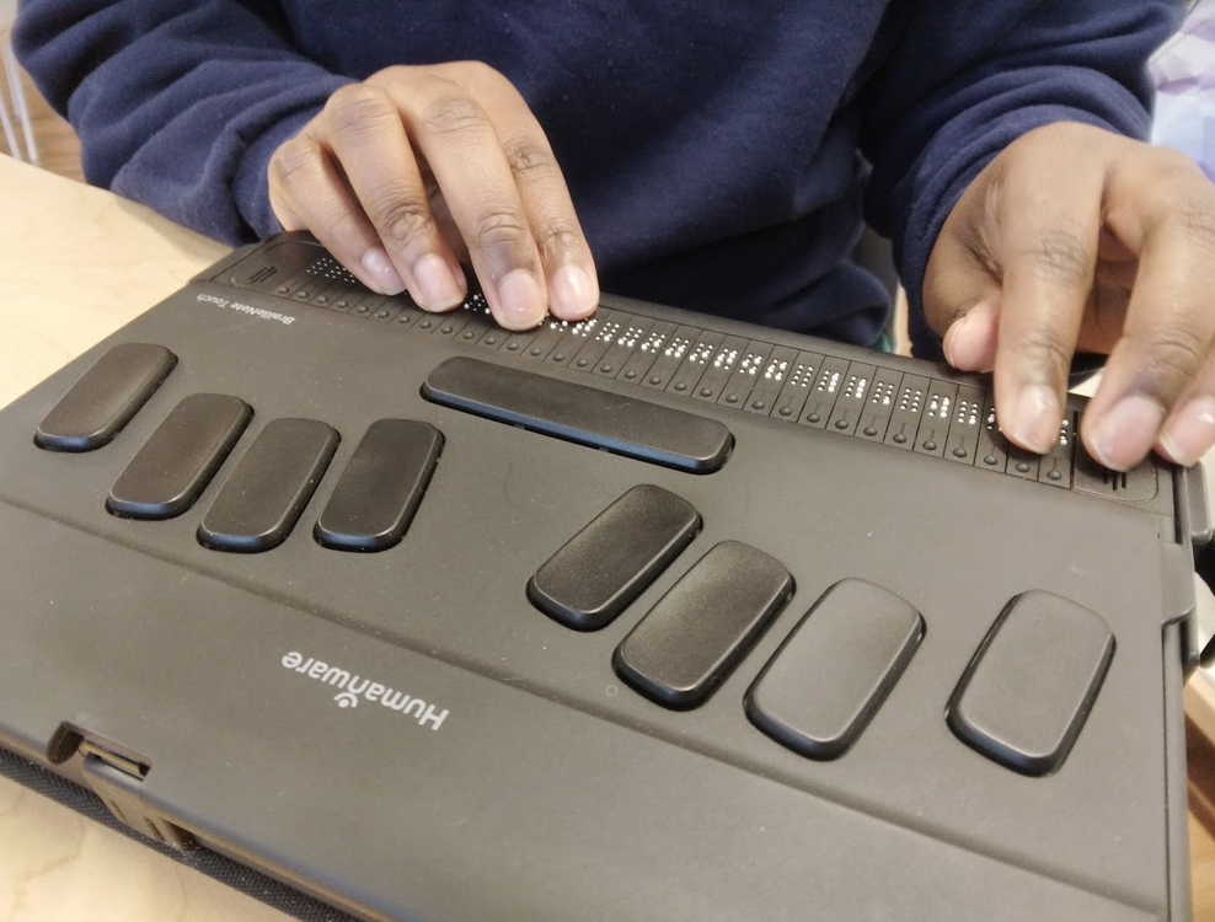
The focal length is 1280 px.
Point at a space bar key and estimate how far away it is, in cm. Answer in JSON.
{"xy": [582, 413], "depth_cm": 30.2}
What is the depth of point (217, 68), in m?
0.431
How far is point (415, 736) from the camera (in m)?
0.240
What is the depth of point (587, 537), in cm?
27.0
